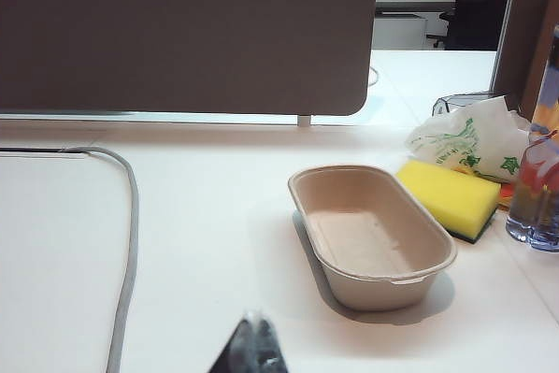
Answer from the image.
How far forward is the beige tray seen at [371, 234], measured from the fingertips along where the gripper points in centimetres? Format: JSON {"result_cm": 25.6}
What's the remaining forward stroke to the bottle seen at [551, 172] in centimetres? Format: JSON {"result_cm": 25.6}
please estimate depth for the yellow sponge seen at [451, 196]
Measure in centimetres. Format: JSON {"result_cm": 41.9}
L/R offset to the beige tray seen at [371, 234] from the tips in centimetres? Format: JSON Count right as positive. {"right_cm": 8.2}
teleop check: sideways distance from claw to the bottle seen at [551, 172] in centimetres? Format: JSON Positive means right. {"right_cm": 23.1}
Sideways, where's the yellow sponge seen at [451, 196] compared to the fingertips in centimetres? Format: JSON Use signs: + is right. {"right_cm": 16.0}
